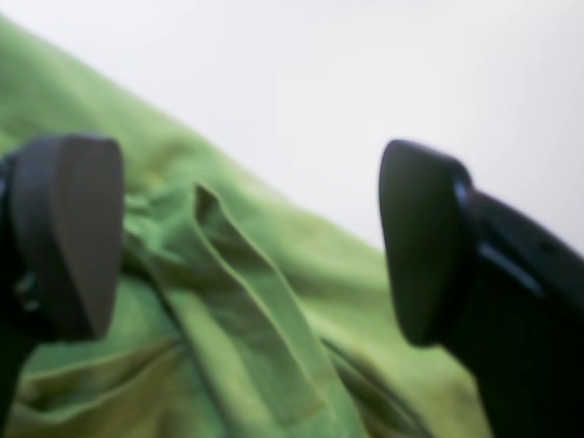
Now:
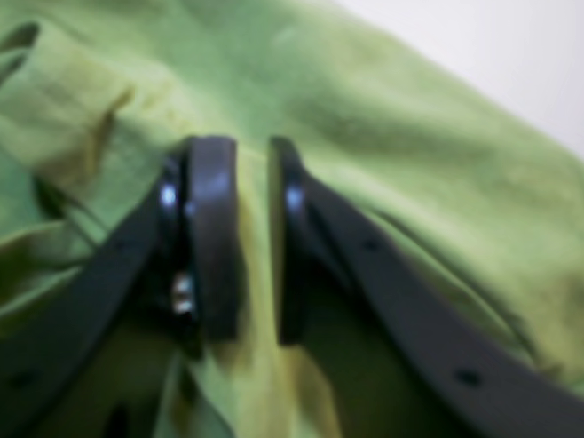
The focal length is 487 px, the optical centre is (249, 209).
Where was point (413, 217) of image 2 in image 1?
[329, 339]
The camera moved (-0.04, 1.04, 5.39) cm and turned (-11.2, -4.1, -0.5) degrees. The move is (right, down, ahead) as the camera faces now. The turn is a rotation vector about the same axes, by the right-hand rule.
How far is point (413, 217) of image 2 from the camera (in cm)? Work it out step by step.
Same point in image 1: (329, 339)
Lens distortion: small
Without the rotation = (329, 339) rotated by (11.2, 4.1, 0.5) degrees = (361, 243)
Disparity in x = 361 − 413 = -52 px
Pixels from centre = 361 − 249 = 112 px
Depth = (focal length × move right − pixels from centre × move ahead) / disparity = (487 × (-0.04) − 112 × 5.39) / (-52) = (-19.48 − 603.68) / (-52) = -623.16 / (-52) = 12.0 cm
